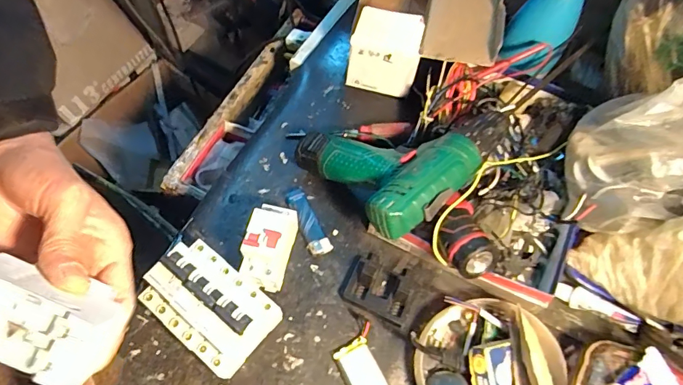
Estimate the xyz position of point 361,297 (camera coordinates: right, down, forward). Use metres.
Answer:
(0.020, 0.109, 0.457)

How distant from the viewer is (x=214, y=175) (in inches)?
24.45

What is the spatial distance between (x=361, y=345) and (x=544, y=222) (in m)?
0.249

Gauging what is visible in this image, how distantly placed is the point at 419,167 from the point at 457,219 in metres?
0.062

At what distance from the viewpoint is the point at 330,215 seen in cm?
50.4

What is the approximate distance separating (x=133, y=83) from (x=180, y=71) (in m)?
0.139

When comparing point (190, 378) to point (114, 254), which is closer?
point (114, 254)

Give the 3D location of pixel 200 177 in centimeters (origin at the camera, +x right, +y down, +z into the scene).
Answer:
(-19.8, -2.2, 61.6)

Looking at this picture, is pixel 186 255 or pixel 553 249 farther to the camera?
pixel 553 249

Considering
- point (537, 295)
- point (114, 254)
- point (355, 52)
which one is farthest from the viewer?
point (355, 52)

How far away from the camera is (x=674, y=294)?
0.388m

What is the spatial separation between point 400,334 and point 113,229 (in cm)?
28.8

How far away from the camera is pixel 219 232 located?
49.2cm

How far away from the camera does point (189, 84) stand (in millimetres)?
1176

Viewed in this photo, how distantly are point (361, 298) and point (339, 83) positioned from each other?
0.960ft

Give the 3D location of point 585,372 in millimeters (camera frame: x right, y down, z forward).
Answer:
(221, 163, 403)

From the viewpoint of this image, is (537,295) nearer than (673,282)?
No

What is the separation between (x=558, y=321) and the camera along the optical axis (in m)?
0.478

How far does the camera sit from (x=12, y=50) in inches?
11.45

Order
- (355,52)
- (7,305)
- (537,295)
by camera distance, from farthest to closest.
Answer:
(355,52)
(537,295)
(7,305)

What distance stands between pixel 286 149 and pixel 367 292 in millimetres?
204

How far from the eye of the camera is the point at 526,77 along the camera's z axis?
0.564 metres

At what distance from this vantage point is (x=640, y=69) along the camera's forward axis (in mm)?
491
